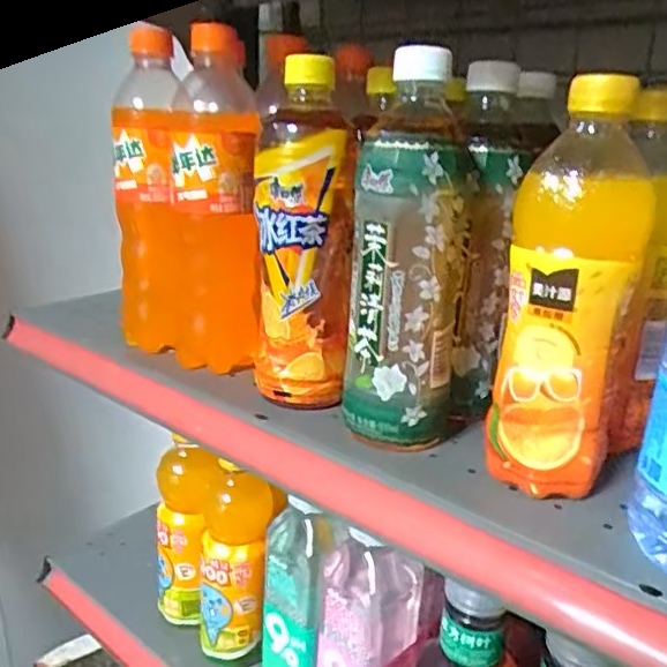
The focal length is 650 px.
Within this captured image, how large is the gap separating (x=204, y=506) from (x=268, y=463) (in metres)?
0.188

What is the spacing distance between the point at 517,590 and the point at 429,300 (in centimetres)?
15.2

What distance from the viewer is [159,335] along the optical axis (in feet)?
1.714

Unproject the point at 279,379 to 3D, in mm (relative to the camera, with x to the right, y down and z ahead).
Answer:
(-35, 30, 419)

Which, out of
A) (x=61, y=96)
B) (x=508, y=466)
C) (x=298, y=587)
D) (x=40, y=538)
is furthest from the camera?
(x=40, y=538)

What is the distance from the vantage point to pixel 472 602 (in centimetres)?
39.1

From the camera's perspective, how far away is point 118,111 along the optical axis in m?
0.494

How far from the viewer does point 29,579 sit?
2.946ft

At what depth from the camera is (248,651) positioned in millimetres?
558

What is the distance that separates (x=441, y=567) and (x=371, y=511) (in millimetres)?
48

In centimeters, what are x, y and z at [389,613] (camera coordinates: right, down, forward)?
(3.8, 18.9, 43.7)

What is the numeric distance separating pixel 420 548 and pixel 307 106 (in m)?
0.266

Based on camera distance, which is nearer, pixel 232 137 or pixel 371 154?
pixel 371 154

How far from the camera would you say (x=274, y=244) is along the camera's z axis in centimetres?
40.3

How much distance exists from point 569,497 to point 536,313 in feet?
0.333

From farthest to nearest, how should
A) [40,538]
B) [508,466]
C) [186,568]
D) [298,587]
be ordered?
[40,538] > [186,568] > [298,587] > [508,466]

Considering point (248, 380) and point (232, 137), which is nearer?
point (232, 137)

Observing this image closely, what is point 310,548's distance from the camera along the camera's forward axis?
0.465 meters

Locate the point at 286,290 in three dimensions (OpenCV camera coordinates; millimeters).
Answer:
(-29, -27, 404)

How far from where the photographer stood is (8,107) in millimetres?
504

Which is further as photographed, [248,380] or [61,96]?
[248,380]

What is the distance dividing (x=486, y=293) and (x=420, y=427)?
93 mm

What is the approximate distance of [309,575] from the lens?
0.467m
